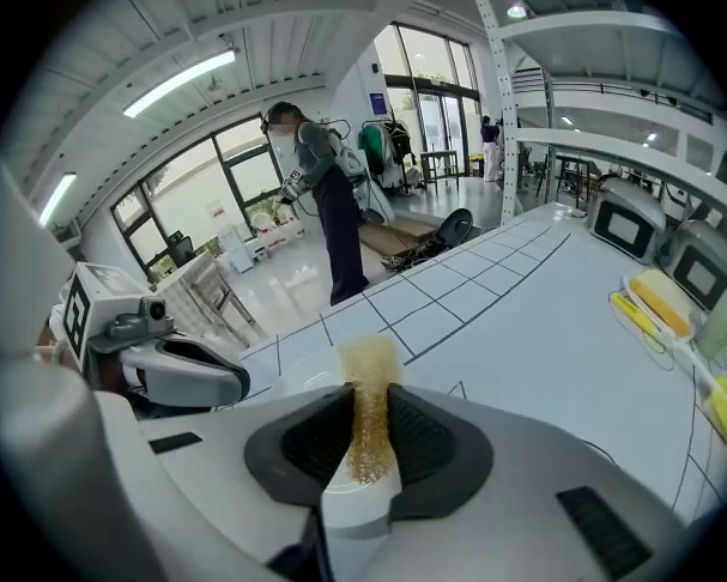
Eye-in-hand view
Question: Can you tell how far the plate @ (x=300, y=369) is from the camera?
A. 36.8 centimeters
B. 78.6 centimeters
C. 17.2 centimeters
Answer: C

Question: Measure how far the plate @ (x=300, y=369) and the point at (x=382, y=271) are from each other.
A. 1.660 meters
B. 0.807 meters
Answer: A

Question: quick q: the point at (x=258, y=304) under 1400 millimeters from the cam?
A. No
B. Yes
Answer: A

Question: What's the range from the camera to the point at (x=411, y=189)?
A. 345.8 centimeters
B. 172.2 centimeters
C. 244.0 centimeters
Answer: A

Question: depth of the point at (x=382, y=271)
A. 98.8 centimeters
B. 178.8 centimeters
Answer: B

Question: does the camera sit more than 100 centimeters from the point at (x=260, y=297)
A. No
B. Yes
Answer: B

